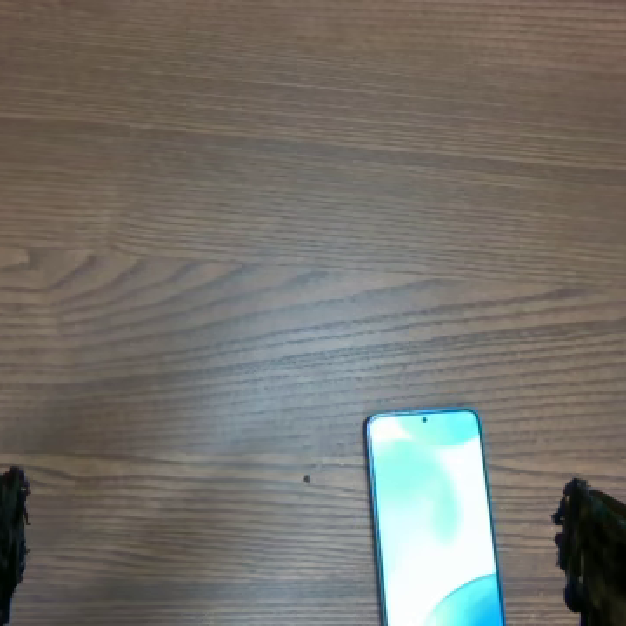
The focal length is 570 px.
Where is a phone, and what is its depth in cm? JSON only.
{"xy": [430, 498], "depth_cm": 34.7}
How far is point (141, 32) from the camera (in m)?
0.390
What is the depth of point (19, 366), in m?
0.333
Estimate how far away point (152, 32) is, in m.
0.391
